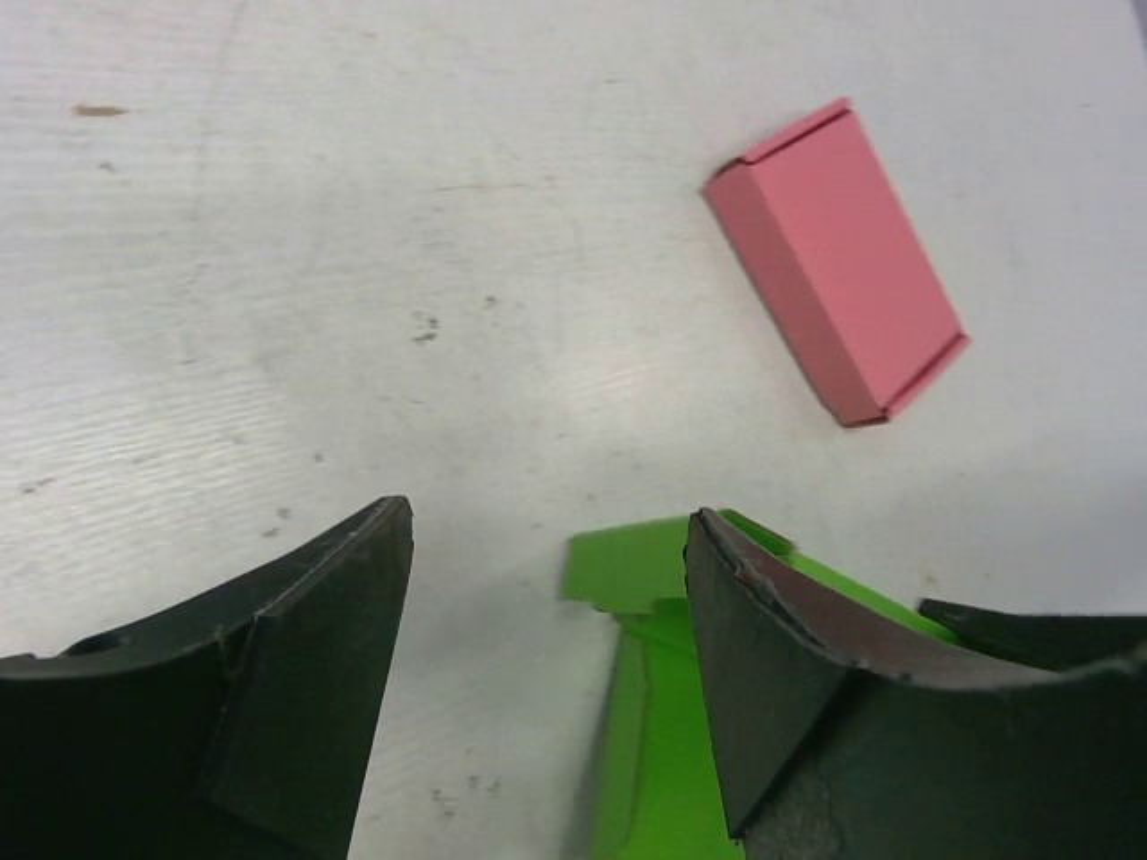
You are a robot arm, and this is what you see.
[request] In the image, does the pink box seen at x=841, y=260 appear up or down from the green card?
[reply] up
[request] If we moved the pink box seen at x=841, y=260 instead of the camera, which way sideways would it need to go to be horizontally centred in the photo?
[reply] left
